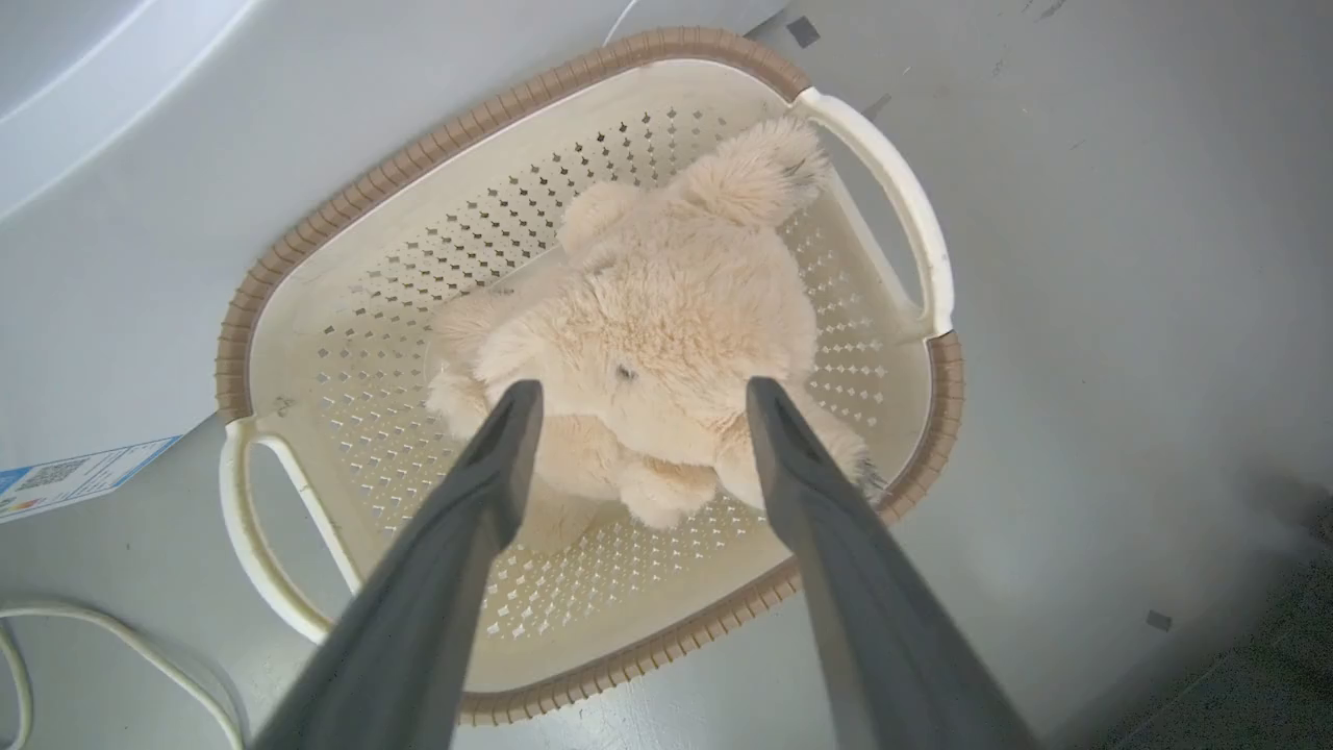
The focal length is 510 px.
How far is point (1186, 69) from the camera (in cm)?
35.6
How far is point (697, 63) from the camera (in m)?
0.227
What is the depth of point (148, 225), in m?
0.181
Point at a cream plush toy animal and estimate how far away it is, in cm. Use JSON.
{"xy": [678, 302], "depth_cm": 18.3}
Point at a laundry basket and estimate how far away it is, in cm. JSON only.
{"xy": [312, 224], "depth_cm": 21.9}
